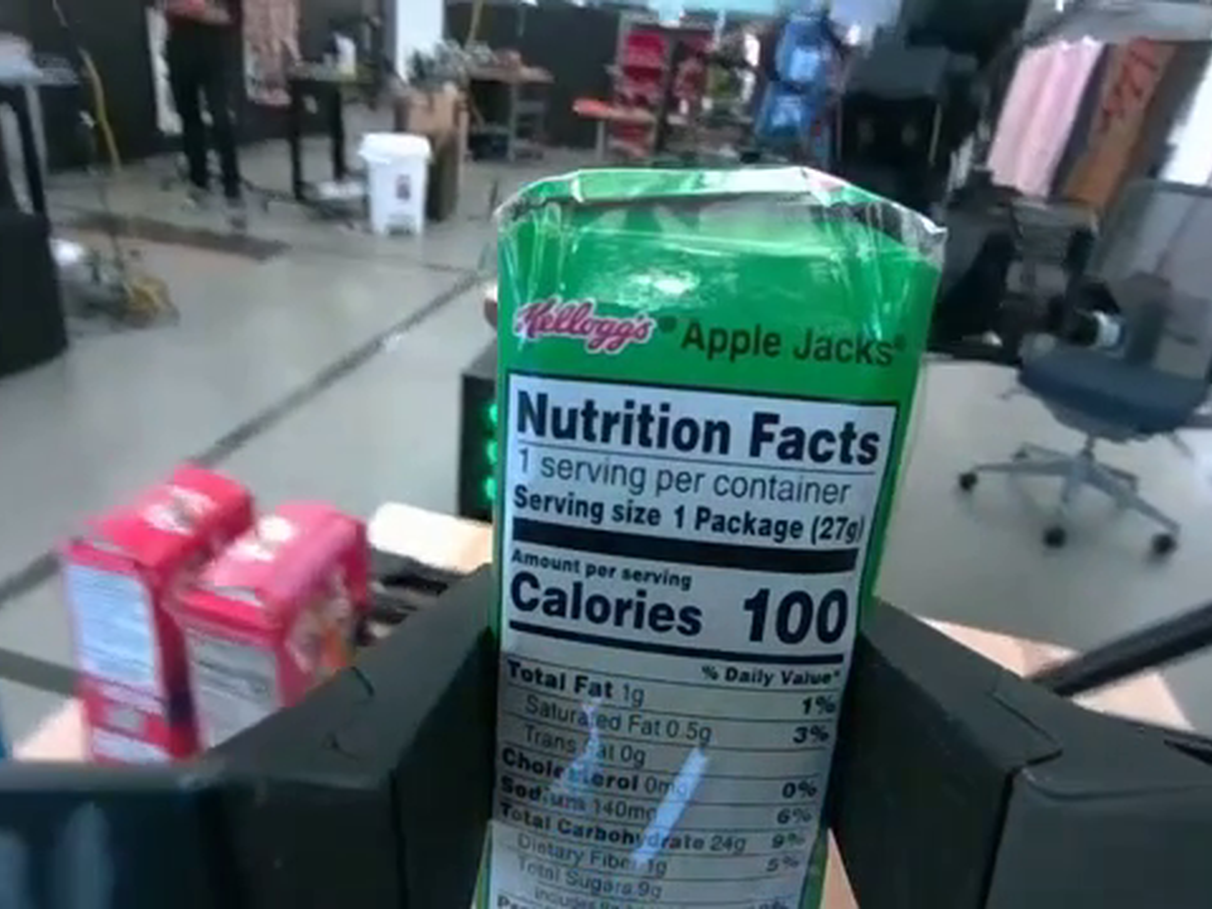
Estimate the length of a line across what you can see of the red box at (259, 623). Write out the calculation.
Physical span: about 8.1 cm
Opposite edges: (191, 673), (365, 547)
Span in pixels = sqrt((365 - 191)^2 + (673 - 547)^2) = 215 px
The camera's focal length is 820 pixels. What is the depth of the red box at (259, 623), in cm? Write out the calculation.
Depth = focal length * physical span / span in pixels = 820 * 8.1 / 215 = 30.9 cm
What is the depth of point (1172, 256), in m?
2.882
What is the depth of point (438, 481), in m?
2.752
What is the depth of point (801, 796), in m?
0.084
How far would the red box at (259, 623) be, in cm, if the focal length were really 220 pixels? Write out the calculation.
Depth = focal length * physical span / span in pixels = 220 * 8.1 / 215 = 8.3 cm
